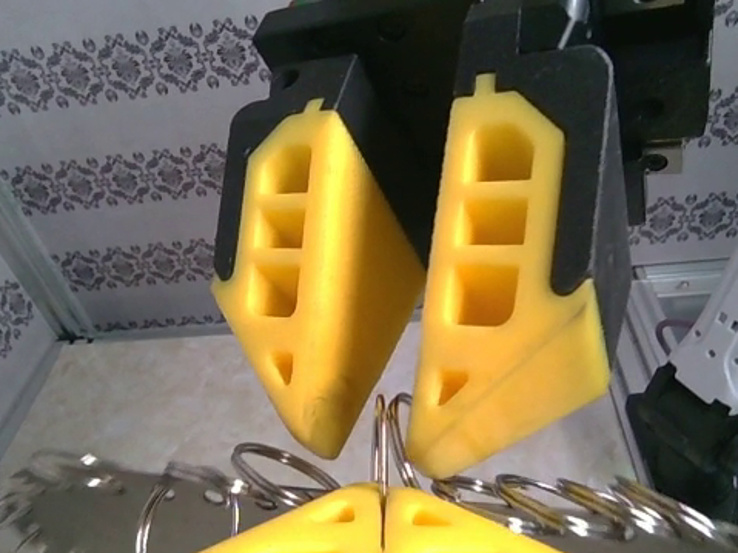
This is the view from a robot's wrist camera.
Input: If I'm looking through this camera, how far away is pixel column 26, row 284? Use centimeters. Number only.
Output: 83.9
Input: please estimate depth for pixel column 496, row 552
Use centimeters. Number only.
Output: 7.0
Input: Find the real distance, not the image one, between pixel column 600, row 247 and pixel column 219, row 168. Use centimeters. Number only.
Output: 69.7
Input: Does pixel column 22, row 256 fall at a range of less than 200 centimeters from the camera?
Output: Yes.
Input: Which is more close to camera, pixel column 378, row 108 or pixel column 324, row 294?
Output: pixel column 324, row 294
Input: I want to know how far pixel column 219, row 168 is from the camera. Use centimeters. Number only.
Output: 74.1
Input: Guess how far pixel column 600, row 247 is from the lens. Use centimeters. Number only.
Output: 9.1
